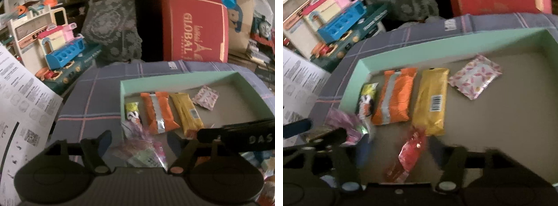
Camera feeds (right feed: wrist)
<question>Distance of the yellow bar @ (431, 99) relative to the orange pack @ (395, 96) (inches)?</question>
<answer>2.4 in</answer>
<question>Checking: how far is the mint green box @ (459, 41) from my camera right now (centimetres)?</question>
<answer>25.8 cm</answer>
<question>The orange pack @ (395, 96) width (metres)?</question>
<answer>0.056 m</answer>
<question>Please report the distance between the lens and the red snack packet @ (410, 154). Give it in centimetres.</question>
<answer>20.6 cm</answer>
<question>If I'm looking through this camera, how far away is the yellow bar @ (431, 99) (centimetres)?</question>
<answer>25.3 cm</answer>
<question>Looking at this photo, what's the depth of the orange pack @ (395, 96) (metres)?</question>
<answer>0.279 m</answer>
